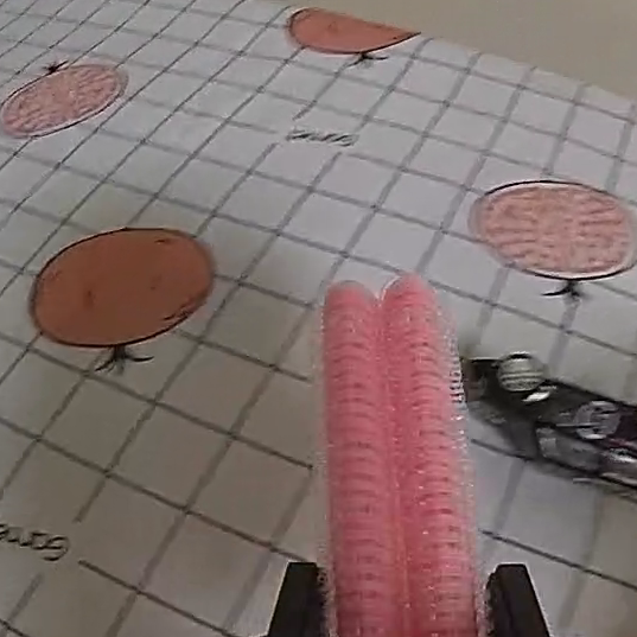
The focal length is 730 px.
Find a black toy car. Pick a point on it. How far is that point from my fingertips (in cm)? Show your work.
Where the fingertips would meet: at (397, 590), depth ~ 13.1 cm
Black toy car: at (575, 422), depth ~ 20.9 cm
Forward = object depth - fingertip depth = 20.9 - 13.1 = 7.8 cm
Right of the fingertips ~ 5.2 cm
Down from the fingertips ~ -2.8 cm
Total distance = sqrt(forward**2 + right**2 + down**2) = sqrt(7.8**2 + 5.2**2 + (-2.8)**2) = 9.8 cm
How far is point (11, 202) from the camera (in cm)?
28.2
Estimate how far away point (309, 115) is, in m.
0.323
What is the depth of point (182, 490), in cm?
21.8
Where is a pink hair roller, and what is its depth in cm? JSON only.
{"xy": [397, 511], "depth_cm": 11.5}
